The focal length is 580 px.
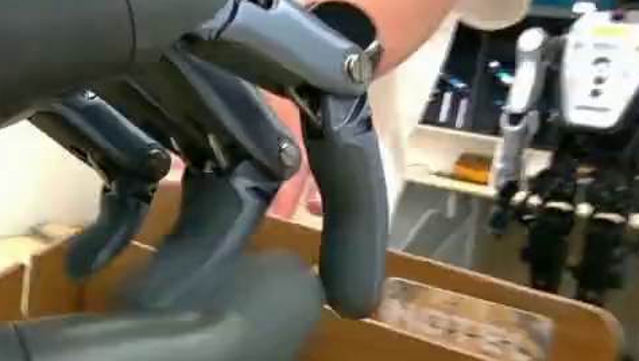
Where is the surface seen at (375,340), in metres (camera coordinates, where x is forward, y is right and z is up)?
(0.204, 0.020, -0.057)

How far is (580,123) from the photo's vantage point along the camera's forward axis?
1779mm

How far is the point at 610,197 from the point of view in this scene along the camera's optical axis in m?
1.810

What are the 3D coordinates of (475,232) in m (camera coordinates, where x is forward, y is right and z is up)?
(2.607, 0.703, -0.236)

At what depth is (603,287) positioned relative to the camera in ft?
6.006

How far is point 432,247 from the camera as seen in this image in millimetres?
2717

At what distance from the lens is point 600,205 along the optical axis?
1832mm

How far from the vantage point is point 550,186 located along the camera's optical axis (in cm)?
193.3

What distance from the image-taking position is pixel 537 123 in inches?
79.77

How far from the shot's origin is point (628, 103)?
1.711 m

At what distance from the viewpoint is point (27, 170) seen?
581mm

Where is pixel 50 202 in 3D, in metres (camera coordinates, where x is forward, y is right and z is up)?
(0.609, -0.285, -0.024)
